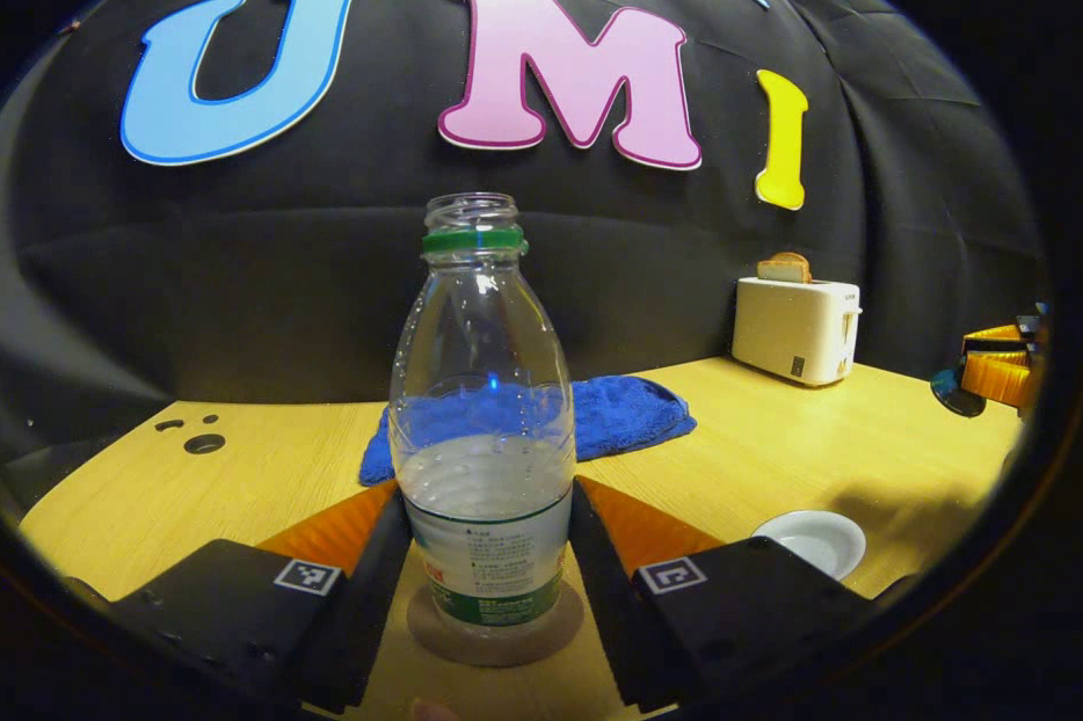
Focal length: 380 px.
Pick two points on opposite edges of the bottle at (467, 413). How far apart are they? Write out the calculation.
Real span ≈ 5.0 cm
Opposite edges: (388, 418), (573, 407)
Span in the image = √((573 - 388)² + (418 - 407)²) = 185 px
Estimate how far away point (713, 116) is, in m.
0.384
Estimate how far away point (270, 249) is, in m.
0.332
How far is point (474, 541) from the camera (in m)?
0.085
